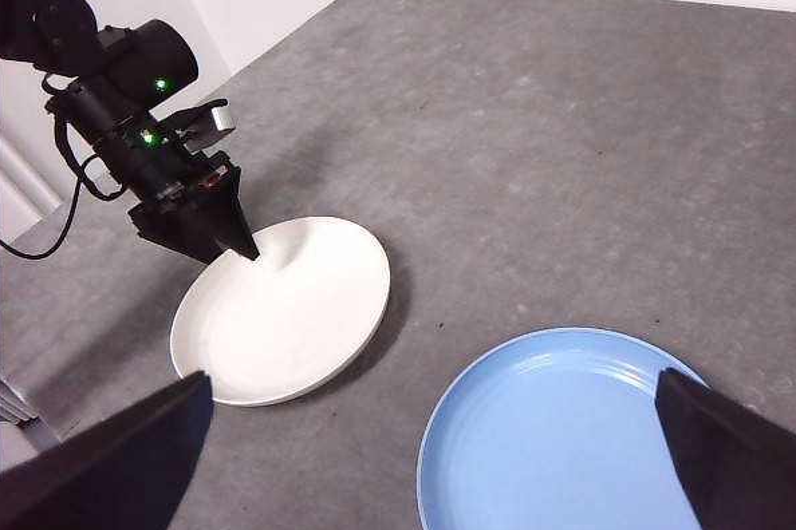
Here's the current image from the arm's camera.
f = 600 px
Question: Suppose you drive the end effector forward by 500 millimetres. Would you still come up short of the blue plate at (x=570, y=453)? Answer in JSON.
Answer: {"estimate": false}

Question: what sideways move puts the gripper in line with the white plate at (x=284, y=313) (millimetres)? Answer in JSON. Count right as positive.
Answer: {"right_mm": -134}

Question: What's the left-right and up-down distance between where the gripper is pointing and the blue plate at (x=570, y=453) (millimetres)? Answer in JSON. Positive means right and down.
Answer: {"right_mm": 89, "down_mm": 200}

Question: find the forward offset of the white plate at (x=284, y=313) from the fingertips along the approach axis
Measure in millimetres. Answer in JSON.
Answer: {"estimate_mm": 378}

